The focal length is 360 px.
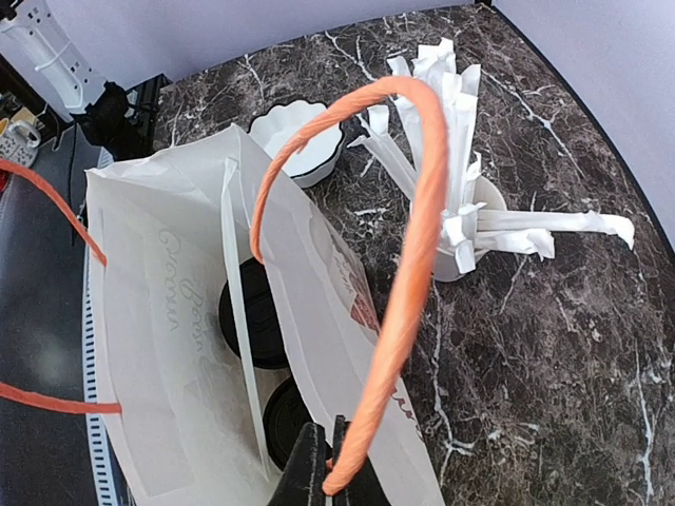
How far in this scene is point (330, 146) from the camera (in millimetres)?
437

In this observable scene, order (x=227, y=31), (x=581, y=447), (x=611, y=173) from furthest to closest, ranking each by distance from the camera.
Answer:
1. (x=227, y=31)
2. (x=611, y=173)
3. (x=581, y=447)

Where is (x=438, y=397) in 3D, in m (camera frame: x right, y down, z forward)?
(0.114, 0.148, 0.341)

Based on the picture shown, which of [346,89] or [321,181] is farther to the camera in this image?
[346,89]

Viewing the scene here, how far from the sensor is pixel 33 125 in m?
0.60

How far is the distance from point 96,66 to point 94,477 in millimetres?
765

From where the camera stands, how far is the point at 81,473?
35.7 centimetres

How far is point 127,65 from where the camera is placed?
24.34 inches

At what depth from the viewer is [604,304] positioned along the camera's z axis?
33.7 centimetres

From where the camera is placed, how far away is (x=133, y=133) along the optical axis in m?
0.53

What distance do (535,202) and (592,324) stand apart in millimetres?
166

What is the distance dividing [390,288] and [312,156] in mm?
189

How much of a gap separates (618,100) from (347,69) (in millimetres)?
440

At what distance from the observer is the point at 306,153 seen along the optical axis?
455 millimetres

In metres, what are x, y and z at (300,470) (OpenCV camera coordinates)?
(-0.006, 0.047, 0.068)

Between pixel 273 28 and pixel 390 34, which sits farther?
pixel 273 28

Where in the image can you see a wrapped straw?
(239, 317)

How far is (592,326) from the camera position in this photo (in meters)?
0.33
